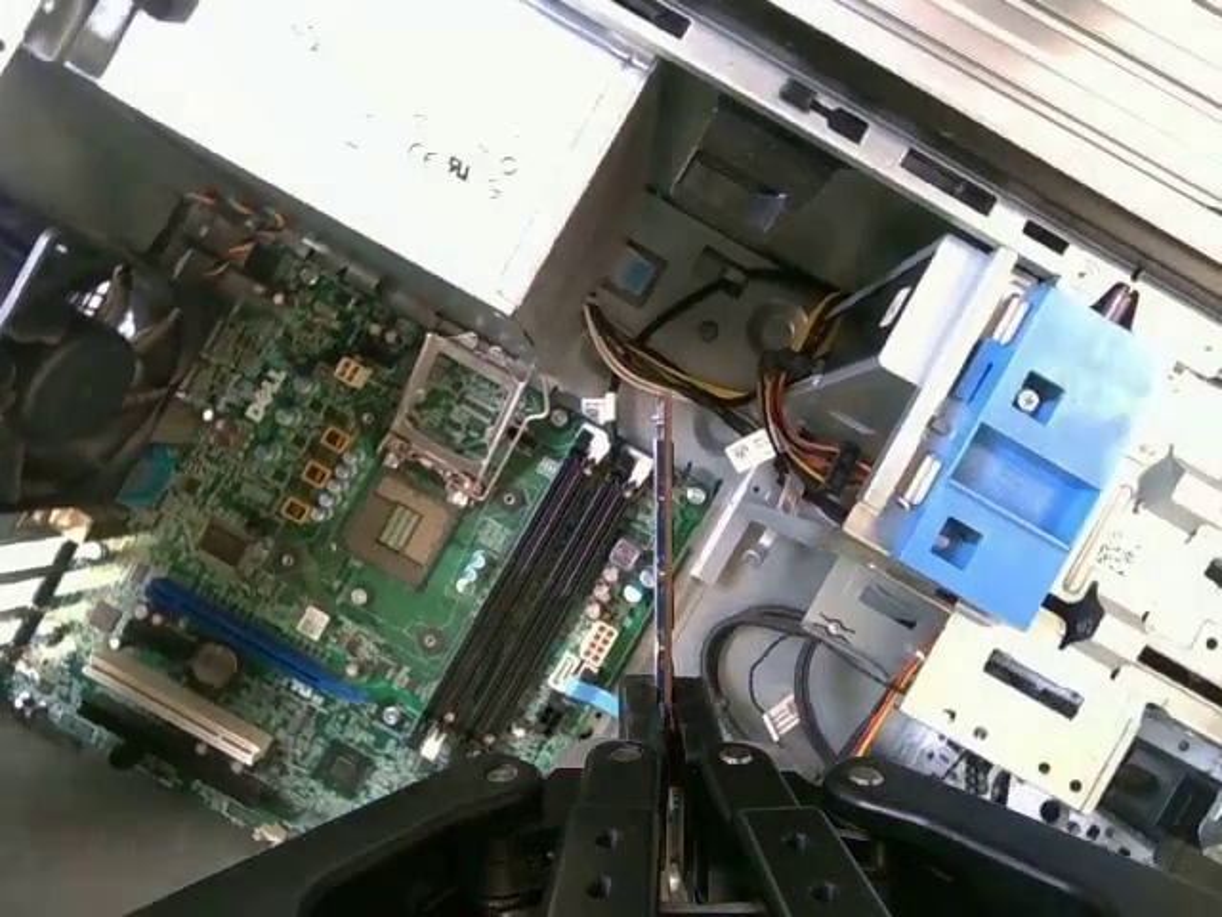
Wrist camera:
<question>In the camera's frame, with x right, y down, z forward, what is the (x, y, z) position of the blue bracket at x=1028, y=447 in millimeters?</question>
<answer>[108, -5, 195]</answer>
